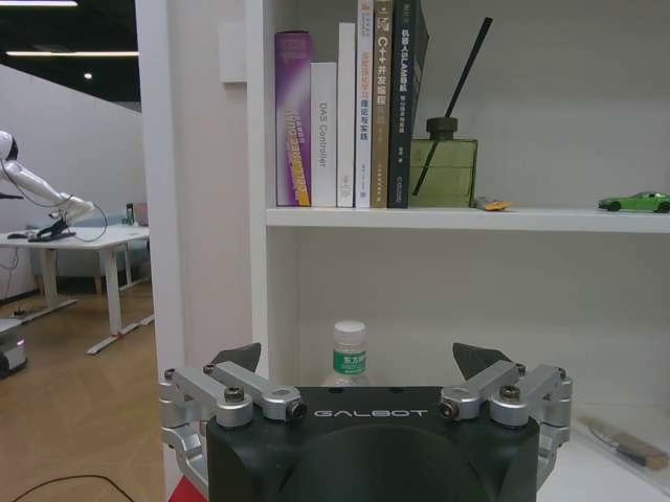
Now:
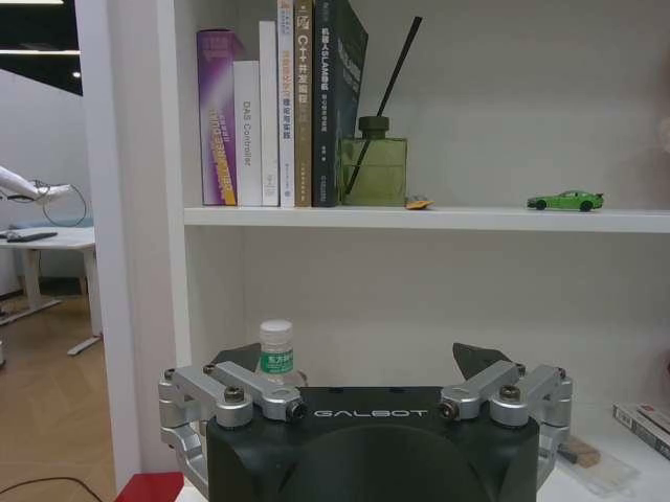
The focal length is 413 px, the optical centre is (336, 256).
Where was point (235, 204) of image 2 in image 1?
[308, 205]
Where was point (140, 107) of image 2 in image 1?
[197, 108]
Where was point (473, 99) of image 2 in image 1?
[532, 100]
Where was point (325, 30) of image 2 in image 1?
[405, 32]
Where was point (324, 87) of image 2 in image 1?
[402, 88]
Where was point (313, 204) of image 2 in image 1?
[388, 205]
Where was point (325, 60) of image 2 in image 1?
[404, 61]
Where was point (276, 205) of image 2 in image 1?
[351, 206]
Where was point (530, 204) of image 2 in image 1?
[603, 205]
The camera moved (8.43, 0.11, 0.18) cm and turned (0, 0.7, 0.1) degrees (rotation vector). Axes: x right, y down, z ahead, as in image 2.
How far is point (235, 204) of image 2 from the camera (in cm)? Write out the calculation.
Match in image 1: (308, 205)
Lens distortion: small
Corrected for the turn = (308, 205) rotated by (0, -0.7, -0.1) degrees = (303, 205)
Shift in x = 303 - 235 = 68 px
Pixels from centre = 303 - 336 = -33 px
Depth = (focal length · move right - pixels from centre · move ahead) / shift = (413 · 8.43 - (-33) · 0.18) / 68 = (3481.59 - (-5.94)) / 68 = 3487.53 / 68 = 51.3 cm
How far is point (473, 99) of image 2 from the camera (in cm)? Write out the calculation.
Match in image 1: (532, 100)
Lens distortion: small
Corrected for the turn = (532, 100) rotated by (0, -0.7, -0.1) degrees = (526, 101)
Shift in x = 526 - 473 = 53 px
Pixels from centre = 526 - 336 = 190 px
Depth = (focal length · move right - pixels from centre · move ahead) / shift = (413 · 8.43 - 190 · 0.18) / 53 = (3481.59 - 34.2) / 53 = 3447.39 / 53 = 65.0 cm
